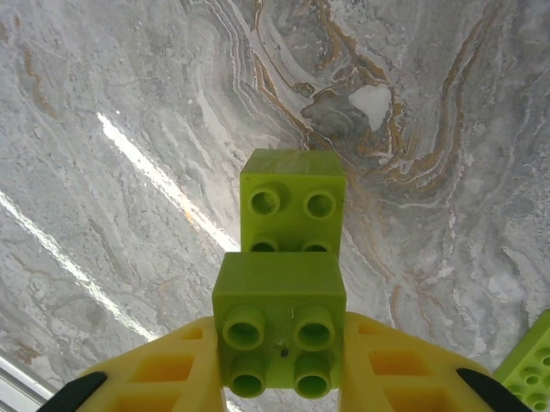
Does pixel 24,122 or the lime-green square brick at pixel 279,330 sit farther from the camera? Pixel 24,122
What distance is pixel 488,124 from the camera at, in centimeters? 16.1 cm
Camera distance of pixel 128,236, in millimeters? 196 mm
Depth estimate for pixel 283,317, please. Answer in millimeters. 82 mm
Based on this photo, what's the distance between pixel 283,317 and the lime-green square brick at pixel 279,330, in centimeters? 0.4 cm
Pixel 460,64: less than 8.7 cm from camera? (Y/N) N
